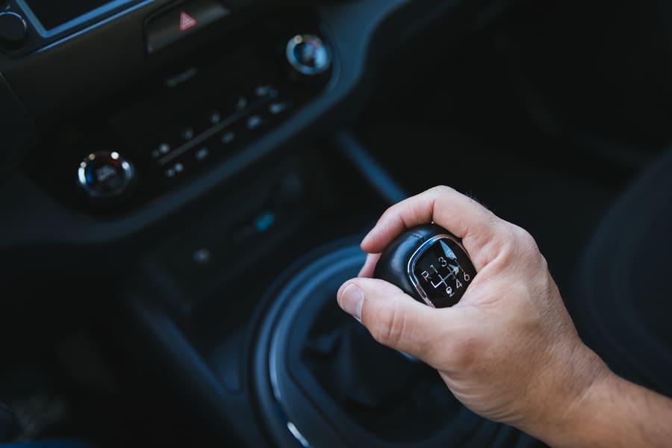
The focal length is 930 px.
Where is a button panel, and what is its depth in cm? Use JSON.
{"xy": [218, 131], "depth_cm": 76.1}
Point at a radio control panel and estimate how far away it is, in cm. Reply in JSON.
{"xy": [189, 116], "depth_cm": 75.1}
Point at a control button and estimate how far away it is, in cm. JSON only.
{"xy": [105, 175], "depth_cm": 71.0}
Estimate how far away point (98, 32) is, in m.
0.672
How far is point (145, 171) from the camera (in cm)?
73.3
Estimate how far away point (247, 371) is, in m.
0.766
